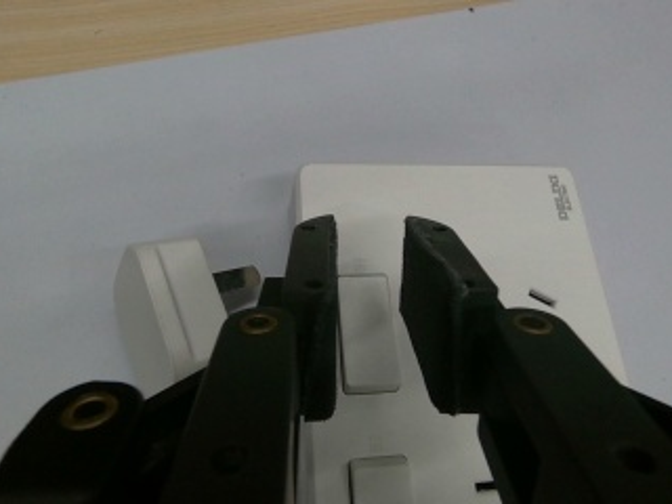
Distance from the power strip near 513,240 to the spot at pixel 643,76?
124 mm
Is the spot at pixel 309,479 more in the foreground than the power strip near 513,240?
Yes
Guess how far the spot at pixel 362,383 is from the lens.
110 mm
Need depth of the spot at pixel 80,364 from the camera.
126 mm
what is distance between the spot at pixel 265,118 and the spot at pixel 362,383
99 mm
